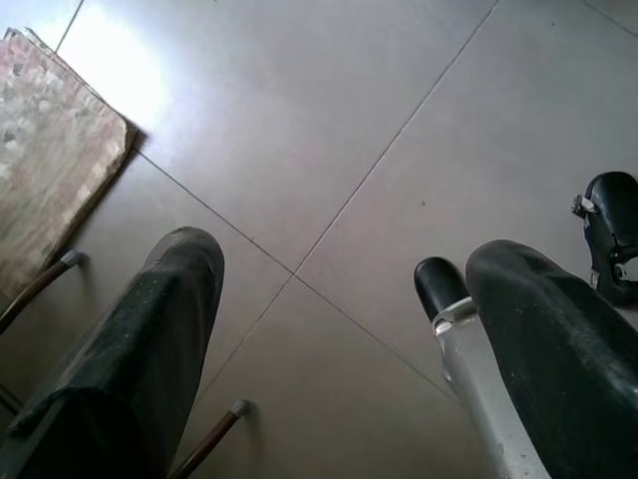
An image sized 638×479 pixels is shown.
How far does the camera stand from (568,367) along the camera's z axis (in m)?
0.063

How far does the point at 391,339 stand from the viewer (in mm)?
689

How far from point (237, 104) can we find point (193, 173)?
5.56 inches

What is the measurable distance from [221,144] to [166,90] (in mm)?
136

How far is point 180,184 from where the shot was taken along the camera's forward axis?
714 mm

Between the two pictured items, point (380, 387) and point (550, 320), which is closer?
point (550, 320)

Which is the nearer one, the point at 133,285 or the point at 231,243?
the point at 133,285

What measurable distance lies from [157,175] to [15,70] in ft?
1.086

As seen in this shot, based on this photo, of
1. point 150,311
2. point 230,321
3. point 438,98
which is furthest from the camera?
point 230,321

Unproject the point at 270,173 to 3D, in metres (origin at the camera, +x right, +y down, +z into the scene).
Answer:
(-0.089, -0.112, 0.689)

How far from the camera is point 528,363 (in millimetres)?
74

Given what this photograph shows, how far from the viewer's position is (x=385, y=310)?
27.00 inches

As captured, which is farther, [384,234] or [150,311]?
[384,234]

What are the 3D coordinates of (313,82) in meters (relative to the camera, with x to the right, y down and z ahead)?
(-0.016, -0.256, 0.660)

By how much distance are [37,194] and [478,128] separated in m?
0.793

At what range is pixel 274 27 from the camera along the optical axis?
0.659m

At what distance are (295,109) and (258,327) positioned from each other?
1.260 ft

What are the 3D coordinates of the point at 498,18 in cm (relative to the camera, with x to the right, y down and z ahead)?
(26.5, -33.3, 60.8)

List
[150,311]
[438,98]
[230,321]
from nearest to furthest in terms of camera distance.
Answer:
[150,311] < [438,98] < [230,321]

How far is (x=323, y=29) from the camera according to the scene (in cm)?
64.8

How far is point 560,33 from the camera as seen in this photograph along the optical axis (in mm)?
597

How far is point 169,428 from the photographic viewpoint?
6.9 cm

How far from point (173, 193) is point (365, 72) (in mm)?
387
